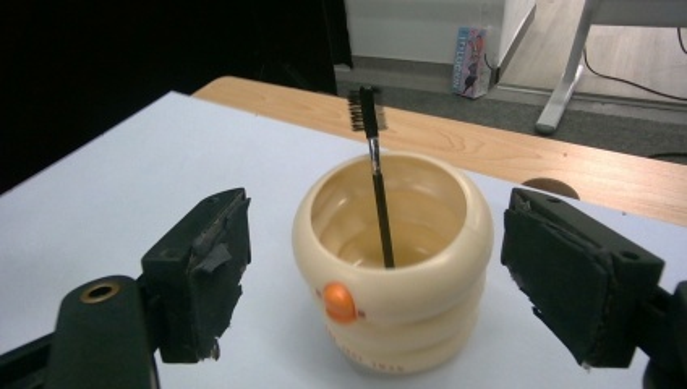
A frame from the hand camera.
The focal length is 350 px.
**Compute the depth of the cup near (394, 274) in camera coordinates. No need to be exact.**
The depth is 151 millimetres.

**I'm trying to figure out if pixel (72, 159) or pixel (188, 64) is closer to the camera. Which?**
That's pixel (72, 159).

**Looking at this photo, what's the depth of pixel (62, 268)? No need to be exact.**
About 324 millimetres from the camera.

